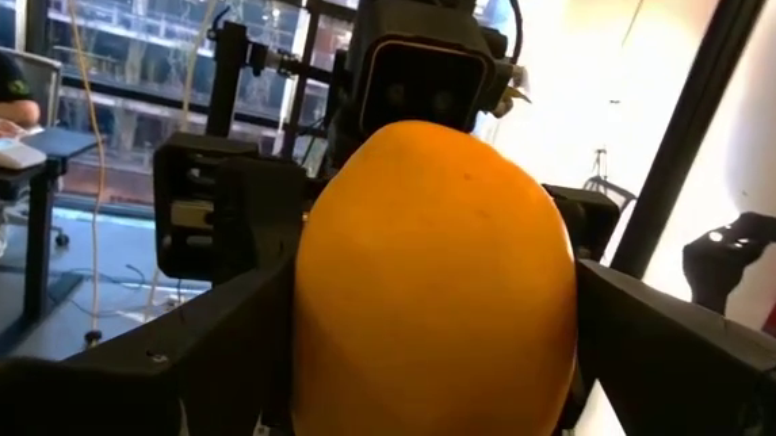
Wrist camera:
The gap from the gripper tips to the yellow-orange oval fruit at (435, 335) is around 26 mm.
